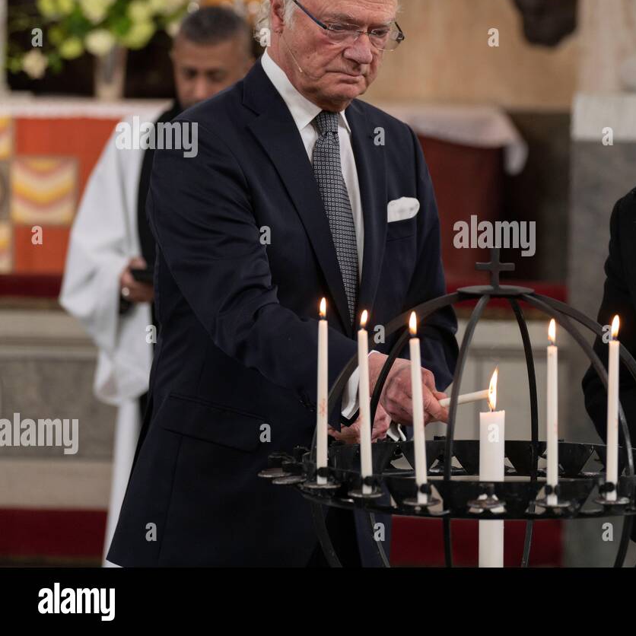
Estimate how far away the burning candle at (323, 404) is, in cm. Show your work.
Endpoints: (321, 298), (321, 486)
Physical size ≈ 25.2 cm
Apparent size = 486 − 298 = 188 px
Focal length ≈ 2930 px
Depth = focal length × physical size ÷ apparent size = 2930 × 25.2 ÷ 188 = 392.7 cm
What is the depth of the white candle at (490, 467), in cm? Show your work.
Endpoints: (494, 369), (491, 567)
Physical size ≈ 27.6 cm
Apparent size = √((494 − 491)² + (567 − 369)²) = 198 px
Depth = focal length × physical size ÷ apparent size = 2930 × 27.6 ÷ 198 = 408.4 cm
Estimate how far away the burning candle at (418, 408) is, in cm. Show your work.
Endpoints: (412, 312), (423, 506)
Physical size ≈ 24.5 cm
Apparent size = √((423 − 412)² + (506 − 312)²) = 194 px
Depth = focal length × physical size ÷ apparent size = 2930 × 24.5 ÷ 194 = 370.0 cm
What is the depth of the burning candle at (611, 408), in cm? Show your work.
Endpoints: (614, 315), (611, 501)
Physical size ≈ 23.5 cm
Apparent size = √((614 − 611)² + (501 − 315)²) = 186 px
Depth = focal length × physical size ÷ apparent size = 2930 × 23.5 ÷ 186 = 370.2 cm
